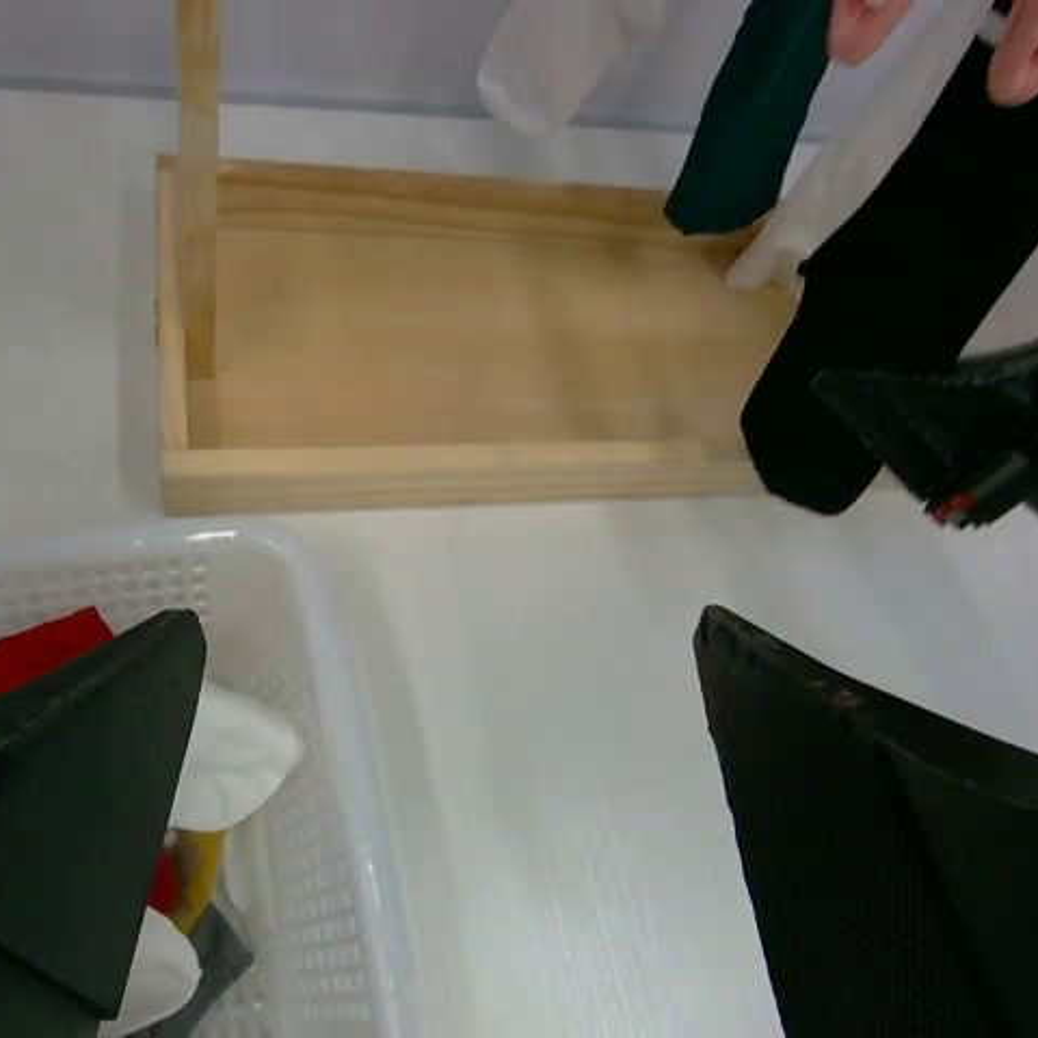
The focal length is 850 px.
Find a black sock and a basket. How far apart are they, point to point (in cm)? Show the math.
Black sock: pixel (907, 280), depth ≈ 39.6 cm
Basket: pixel (334, 967), depth ≈ 34.3 cm
Gap in the image plane ≈ 39.8 cm
Depth gap = 39.6 - 34.3 = 5.3 cm
Straight-line distance = √(gap in the image plane² + depth gap²) = √(39.8² + 5.3²) = 40.2 cm
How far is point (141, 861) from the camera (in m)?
0.122
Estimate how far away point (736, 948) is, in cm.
45.0
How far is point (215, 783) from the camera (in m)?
0.370
